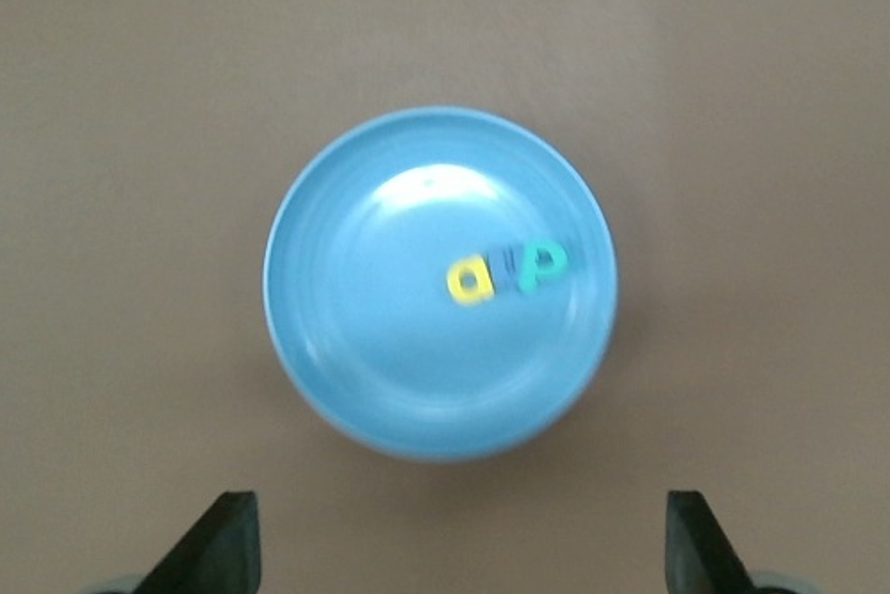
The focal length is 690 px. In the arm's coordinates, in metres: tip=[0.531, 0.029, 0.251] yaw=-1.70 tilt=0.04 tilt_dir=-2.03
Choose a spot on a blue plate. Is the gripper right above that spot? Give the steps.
Blue plate: at (441, 272)
Going straight down, the gripper lands at: (474, 308)
Error right in the image ≈ -0.019 m
Error up in the image ≈ 0.022 m
Image right, in the arm's axes = (cos(yaw), sin(yaw)) = (cos(-1.70), sin(-1.70)) = (-0.129, -0.992)
Image up, in the arm's axes = (-sin(yaw), cos(yaw)) = (0.992, -0.129)
Move = error right * image right + error up * image up = -0.019 * (-0.129, -0.992) + 0.022 * (0.992, -0.129) = (0.024, 0.016) m
Goal = tip + move = (0.531, 0.029) + (0.024, 0.016) = (0.555, 0.045) m
Distance to move = sqrt(0.024^2 + 0.016^2) = 0.029 m
Lined up (within 0.02 m)? 0.029 >= 0.02, so no
